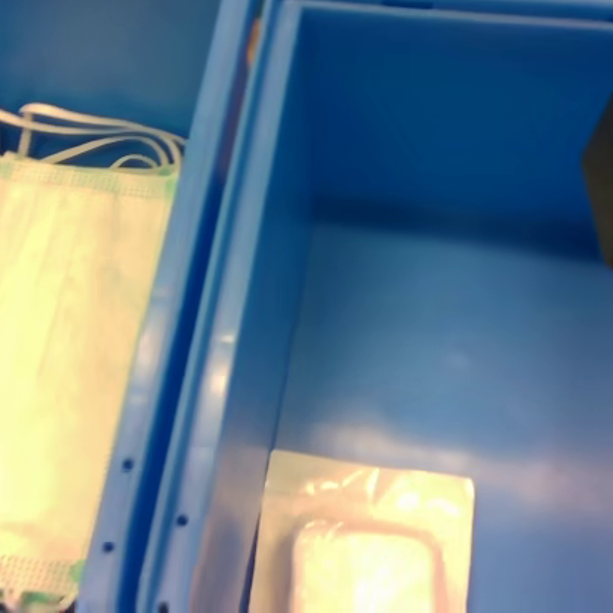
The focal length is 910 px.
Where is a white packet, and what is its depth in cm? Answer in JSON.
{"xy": [357, 538], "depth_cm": 29.6}
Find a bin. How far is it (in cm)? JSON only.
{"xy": [99, 19], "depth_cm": 32.3}
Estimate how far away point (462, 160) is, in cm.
33.9
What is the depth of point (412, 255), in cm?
36.8
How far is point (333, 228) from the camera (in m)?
0.377
